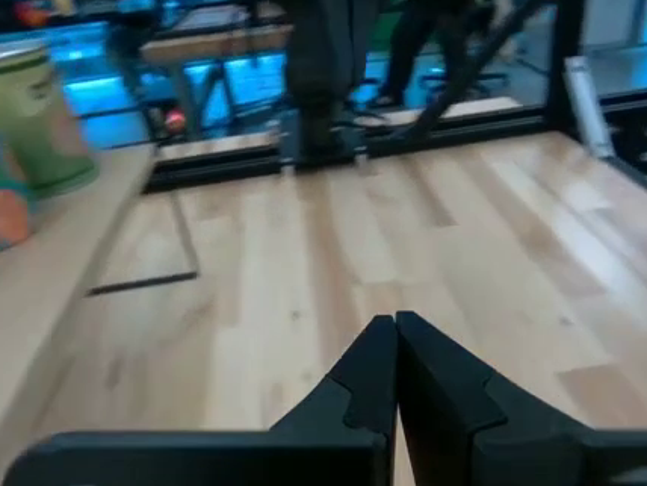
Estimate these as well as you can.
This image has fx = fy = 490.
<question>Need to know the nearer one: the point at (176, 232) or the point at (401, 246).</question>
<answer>point at (401, 246)</answer>
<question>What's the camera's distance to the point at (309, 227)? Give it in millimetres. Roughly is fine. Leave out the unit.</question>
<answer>586</answer>
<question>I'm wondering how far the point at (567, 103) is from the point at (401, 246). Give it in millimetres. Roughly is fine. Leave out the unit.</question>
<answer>388</answer>
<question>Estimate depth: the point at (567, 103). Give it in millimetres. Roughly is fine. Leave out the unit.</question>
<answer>704</answer>
